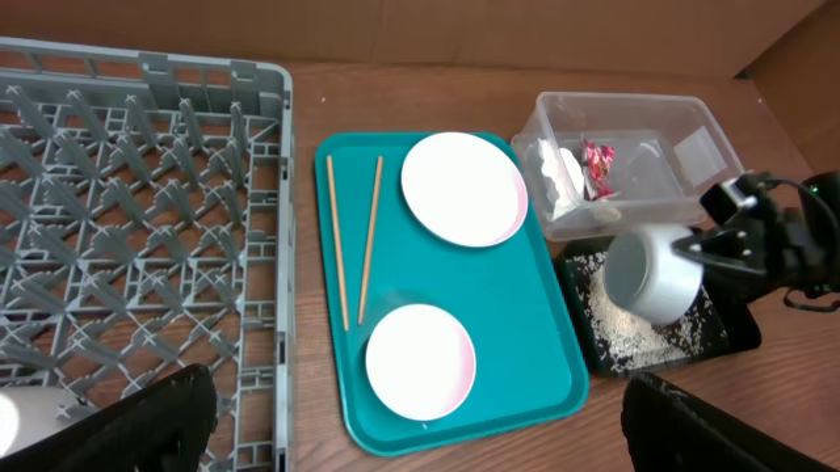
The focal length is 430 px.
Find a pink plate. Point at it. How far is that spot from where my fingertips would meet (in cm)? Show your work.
Where the fingertips would meet: at (416, 387), depth ≈ 9.5 cm
Pink plate: at (421, 353), depth ≈ 47.7 cm
Forward = object depth - fingertip depth = 47.7 - 9.5 = 38.2 cm
Right of the fingertips ≈ 0.2 cm
Down from the fingertips ≈ 9.7 cm
Distance = √(forward² + right² + down²) = √(38.2² + 0.2² + 9.7²) = 39.4 cm
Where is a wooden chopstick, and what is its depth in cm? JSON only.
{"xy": [374, 203], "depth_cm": 57.1}
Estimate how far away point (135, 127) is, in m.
0.513
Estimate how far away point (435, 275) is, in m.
0.551
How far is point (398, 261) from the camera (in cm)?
54.7
